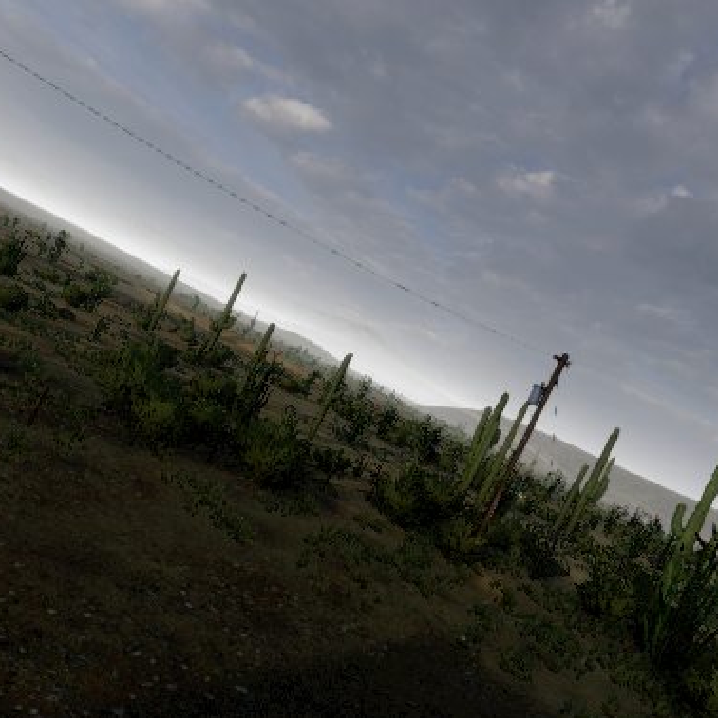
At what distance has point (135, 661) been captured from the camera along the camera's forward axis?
719 centimetres

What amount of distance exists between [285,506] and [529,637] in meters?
7.66

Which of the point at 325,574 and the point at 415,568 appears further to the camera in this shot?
the point at 415,568

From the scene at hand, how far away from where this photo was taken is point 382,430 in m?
61.2

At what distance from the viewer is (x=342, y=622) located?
11636 millimetres

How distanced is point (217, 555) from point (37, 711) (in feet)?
20.1

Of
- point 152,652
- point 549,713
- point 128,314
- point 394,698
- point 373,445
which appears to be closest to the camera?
point 152,652

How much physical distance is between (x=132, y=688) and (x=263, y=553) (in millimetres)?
6402

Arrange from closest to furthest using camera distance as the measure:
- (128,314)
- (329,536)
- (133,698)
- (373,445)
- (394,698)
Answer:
(133,698)
(394,698)
(329,536)
(373,445)
(128,314)

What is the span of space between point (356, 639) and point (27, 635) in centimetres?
605

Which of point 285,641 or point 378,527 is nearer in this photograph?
point 285,641

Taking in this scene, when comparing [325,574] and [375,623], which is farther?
[325,574]

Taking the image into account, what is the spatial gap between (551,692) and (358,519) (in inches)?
305

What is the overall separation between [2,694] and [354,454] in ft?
114

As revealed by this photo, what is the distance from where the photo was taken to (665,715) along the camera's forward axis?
14.8m

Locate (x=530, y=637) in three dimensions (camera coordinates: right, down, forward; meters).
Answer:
(4.81, 7.79, 16.54)

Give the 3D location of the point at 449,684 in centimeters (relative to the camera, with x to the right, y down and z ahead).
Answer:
(170, 609, 1107)

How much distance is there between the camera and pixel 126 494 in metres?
12.5

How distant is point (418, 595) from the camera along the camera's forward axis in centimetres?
1541

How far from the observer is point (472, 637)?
1440 cm

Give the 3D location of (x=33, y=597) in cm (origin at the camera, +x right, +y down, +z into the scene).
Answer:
(-404, 298, 756)

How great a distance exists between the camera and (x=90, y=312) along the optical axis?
55918 millimetres

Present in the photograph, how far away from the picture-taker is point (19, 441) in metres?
11.5
